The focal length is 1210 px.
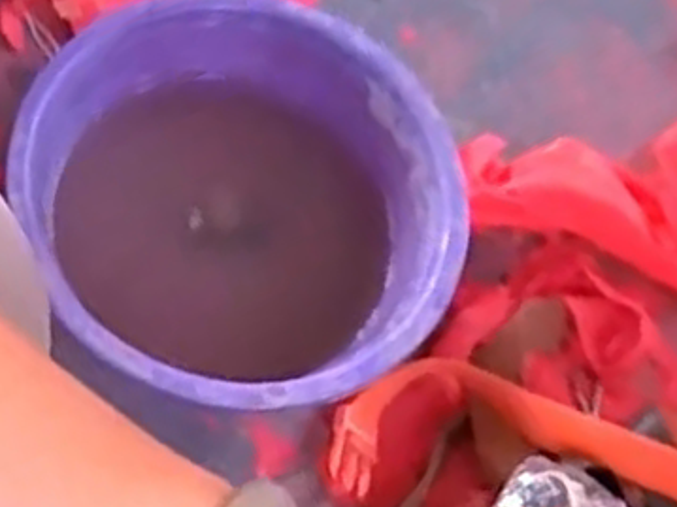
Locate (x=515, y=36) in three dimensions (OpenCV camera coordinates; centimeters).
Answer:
(14.5, -18.3, 105.0)

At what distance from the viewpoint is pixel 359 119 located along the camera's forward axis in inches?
33.47

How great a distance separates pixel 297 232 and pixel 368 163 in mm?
70

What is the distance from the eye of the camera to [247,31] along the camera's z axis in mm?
841

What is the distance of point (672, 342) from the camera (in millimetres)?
969

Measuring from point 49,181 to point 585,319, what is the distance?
1.296 ft

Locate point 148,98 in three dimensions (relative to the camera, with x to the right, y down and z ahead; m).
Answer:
(-0.131, -0.107, 0.832)

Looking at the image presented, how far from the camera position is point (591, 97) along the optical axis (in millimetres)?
1044

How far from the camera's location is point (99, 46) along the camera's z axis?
809 millimetres

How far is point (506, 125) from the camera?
1.006m

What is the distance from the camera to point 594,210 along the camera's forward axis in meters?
0.910

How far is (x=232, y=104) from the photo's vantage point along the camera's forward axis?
33.11 inches

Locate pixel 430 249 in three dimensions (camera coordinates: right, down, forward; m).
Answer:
(0.057, -0.004, 0.811)

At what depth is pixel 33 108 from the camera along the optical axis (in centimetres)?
77.8

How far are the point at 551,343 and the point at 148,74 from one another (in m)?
0.353
